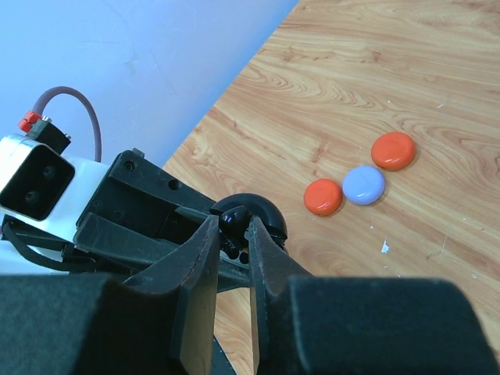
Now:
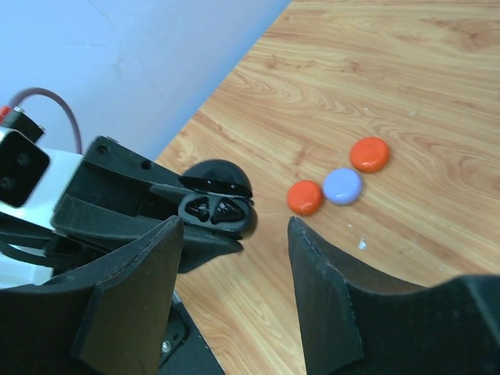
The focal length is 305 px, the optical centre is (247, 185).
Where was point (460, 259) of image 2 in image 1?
[496, 266]
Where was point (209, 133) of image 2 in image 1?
[224, 129]
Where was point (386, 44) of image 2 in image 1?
[411, 31]
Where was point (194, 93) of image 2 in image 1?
[208, 89]
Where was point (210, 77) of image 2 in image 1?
[225, 72]
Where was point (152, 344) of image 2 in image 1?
on the gripper
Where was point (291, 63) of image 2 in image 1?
[308, 55]
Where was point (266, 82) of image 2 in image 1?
[282, 75]
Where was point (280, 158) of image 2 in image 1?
[297, 155]
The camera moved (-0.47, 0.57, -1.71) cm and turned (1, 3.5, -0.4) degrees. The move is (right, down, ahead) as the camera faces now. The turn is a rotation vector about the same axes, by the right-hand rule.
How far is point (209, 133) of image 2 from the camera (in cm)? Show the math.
In image 1: (224, 129)
Lens distortion: small
With the camera's turn undone = (224, 129) rotated by (-1, -3.5, 0.4) degrees = (206, 134)
Parallax in x = 206 - 209 = -3 px, too small to triangulate
Estimated depth ≈ 62.4 cm
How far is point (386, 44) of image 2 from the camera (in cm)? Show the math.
In image 1: (411, 31)
Lens distortion: small
With the camera's turn undone = (411, 31) rotated by (-1, -3.5, 0.4) degrees = (387, 43)
Parallax in x = 387 - 386 = 1 px, too small to triangulate
Estimated depth ≈ 48.7 cm
